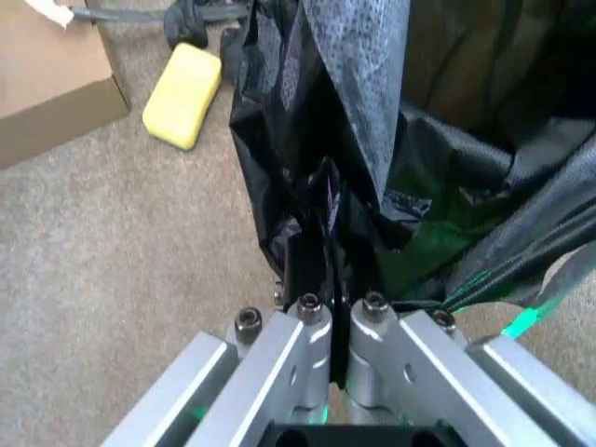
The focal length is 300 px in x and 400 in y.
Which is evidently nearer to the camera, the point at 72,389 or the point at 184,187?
the point at 72,389

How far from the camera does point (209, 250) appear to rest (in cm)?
42.5

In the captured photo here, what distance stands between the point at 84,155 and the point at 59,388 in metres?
0.237

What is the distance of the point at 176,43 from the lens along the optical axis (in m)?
0.461

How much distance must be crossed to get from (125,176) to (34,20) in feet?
0.607

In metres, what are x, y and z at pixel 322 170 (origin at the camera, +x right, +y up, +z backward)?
(0.011, 0.017, -0.125)

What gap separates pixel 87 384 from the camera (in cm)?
36.2

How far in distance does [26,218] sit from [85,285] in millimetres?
110

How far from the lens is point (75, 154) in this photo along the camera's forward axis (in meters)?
0.435

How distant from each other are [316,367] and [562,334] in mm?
548

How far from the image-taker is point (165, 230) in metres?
0.424

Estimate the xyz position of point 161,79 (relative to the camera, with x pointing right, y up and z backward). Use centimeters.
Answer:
(-20.0, 16.4, -44.9)

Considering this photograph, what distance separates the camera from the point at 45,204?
0.411 m

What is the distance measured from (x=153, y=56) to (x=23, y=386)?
0.384 meters

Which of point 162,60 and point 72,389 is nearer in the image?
point 72,389

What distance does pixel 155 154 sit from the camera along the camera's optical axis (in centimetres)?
45.2

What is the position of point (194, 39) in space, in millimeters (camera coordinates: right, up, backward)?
(-159, 219, -471)

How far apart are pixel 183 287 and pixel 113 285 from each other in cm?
9.1

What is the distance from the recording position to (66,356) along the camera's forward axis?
0.368 meters

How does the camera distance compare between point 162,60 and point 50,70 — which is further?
point 162,60

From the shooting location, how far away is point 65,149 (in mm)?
434
